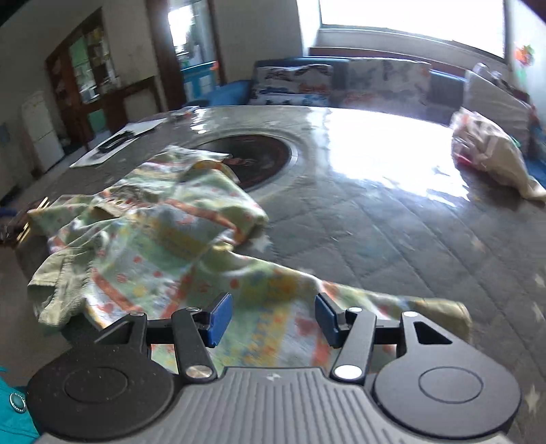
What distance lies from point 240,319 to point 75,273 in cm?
21.2

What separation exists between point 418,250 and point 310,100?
1.680 m

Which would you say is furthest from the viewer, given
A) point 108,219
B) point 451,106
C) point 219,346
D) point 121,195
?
point 451,106

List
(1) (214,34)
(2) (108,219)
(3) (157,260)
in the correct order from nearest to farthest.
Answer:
(3) (157,260) < (2) (108,219) < (1) (214,34)

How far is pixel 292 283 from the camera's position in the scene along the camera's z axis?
0.204 m

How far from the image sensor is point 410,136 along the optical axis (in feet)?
1.417

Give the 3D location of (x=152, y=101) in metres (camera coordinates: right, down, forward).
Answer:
(-1.427, -1.612, 2.429)

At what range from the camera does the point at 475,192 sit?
285mm

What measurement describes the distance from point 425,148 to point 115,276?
52.1 cm

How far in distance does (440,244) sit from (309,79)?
1.805 m

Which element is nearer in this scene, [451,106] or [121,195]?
[121,195]

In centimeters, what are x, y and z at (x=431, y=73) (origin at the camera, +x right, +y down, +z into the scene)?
(112.2, -117.8, 125.4)

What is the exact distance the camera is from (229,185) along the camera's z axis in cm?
31.2

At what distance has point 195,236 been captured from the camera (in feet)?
0.808

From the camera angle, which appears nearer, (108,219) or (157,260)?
(157,260)

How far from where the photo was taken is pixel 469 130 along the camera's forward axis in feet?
1.154

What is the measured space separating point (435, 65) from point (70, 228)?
2.570 metres

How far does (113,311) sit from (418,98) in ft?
6.250

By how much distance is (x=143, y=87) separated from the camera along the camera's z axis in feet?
7.352

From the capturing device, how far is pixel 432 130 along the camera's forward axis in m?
0.457

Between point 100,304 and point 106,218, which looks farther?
point 106,218

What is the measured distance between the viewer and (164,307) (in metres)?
0.201

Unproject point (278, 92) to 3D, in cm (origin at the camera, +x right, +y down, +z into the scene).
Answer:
(3.9, -108.1, 165.0)
